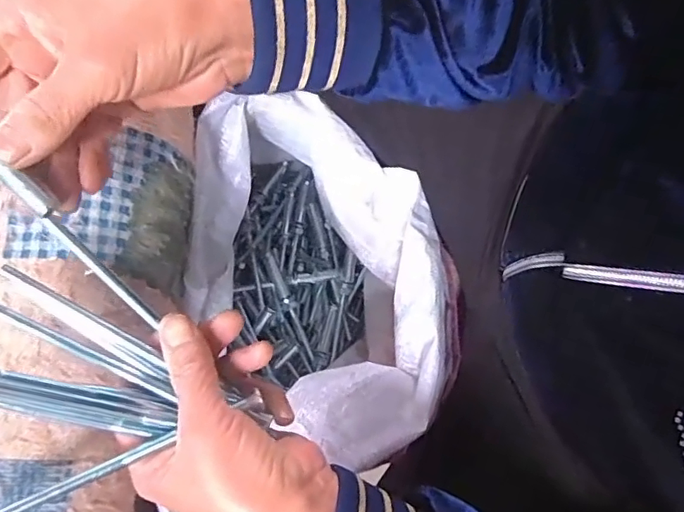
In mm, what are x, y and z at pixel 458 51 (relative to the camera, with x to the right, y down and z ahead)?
(62, -109, 296)

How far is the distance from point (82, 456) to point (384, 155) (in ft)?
1.018

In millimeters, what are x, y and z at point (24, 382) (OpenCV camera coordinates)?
(-131, 52, 219)

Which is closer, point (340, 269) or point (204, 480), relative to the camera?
point (204, 480)

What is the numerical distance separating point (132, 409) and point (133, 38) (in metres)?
0.161

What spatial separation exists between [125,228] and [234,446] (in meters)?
0.147

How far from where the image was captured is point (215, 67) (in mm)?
256

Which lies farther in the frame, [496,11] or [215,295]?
[215,295]

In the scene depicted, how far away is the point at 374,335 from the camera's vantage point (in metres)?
0.520

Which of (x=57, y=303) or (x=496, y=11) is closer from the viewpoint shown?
(x=57, y=303)

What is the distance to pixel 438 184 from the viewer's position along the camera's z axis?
445 millimetres

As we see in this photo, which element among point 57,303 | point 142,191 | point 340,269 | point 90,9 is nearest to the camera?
point 90,9

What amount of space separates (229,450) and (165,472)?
3.9 cm

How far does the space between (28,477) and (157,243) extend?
139 millimetres

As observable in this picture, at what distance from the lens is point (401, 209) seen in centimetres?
46.3

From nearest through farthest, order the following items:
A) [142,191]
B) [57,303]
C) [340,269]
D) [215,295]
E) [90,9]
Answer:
[90,9] → [57,303] → [142,191] → [215,295] → [340,269]

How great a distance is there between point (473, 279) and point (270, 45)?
0.822ft

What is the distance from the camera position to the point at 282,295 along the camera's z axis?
529 millimetres

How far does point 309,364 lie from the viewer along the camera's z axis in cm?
52.5

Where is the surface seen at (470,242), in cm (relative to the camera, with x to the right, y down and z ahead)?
(10.4, -1.0, 43.9)

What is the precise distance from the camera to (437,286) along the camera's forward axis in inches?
15.91

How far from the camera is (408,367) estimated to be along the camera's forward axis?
15.19 inches

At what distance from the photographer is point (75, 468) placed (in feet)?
0.864
